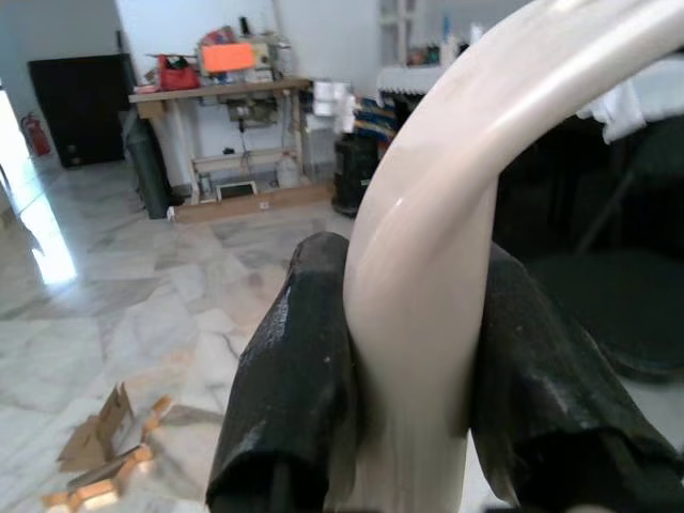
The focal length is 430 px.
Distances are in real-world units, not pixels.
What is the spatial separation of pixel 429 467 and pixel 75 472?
121.8cm

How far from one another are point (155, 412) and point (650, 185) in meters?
1.296

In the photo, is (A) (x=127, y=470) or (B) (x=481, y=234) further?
(A) (x=127, y=470)

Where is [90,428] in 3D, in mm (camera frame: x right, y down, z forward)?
(-650, 452, 1107)

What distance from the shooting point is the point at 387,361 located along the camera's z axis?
6.2 centimetres

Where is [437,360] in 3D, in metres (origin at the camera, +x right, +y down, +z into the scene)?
(0.014, 0.016, 0.062)

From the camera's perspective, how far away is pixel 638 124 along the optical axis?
1.007 m

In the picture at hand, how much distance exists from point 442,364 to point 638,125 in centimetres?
120.4

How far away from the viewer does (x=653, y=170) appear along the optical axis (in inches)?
34.91

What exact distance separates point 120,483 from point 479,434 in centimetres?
114.1

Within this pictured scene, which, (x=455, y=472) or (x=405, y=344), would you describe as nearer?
(x=405, y=344)

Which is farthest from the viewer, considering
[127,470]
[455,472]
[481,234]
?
[127,470]

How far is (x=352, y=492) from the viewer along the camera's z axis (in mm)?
76

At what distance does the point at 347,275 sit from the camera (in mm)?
64

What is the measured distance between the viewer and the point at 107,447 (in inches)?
39.54

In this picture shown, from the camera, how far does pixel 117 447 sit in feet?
3.426

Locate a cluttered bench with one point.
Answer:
(223, 102)

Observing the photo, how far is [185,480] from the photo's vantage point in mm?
960
